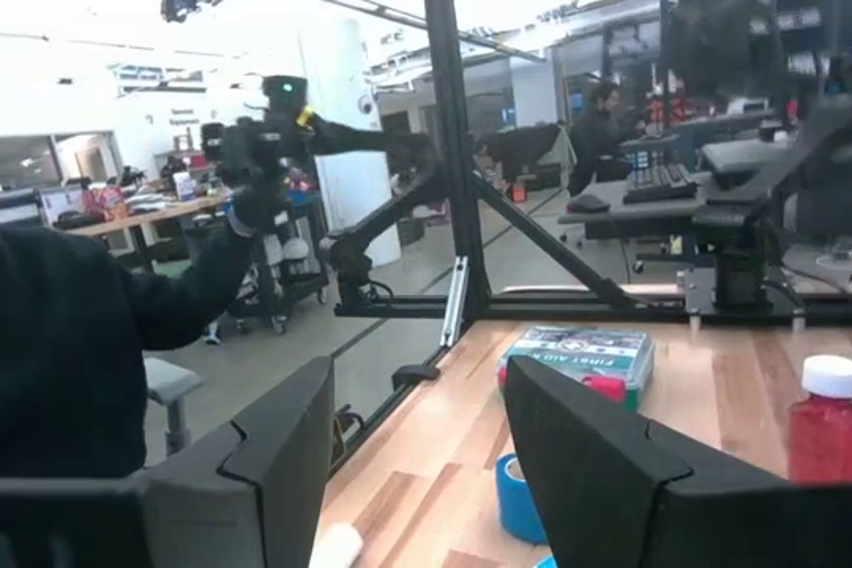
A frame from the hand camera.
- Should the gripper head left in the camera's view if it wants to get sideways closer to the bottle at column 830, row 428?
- no
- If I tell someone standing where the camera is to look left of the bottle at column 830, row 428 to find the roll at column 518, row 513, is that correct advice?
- yes
